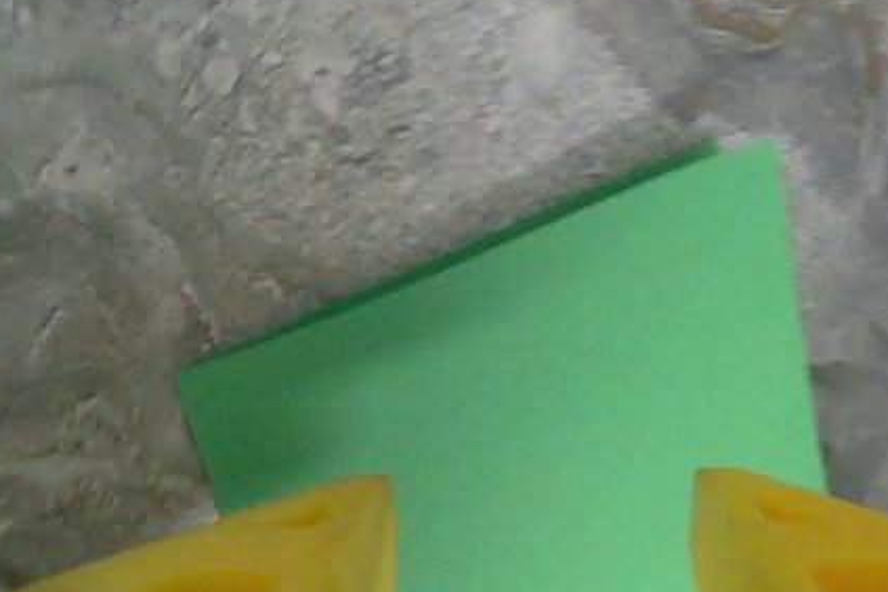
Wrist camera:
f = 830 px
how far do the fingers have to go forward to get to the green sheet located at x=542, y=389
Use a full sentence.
The axial distance from the jaws to the green sheet located at x=542, y=389 is 3.2 centimetres.

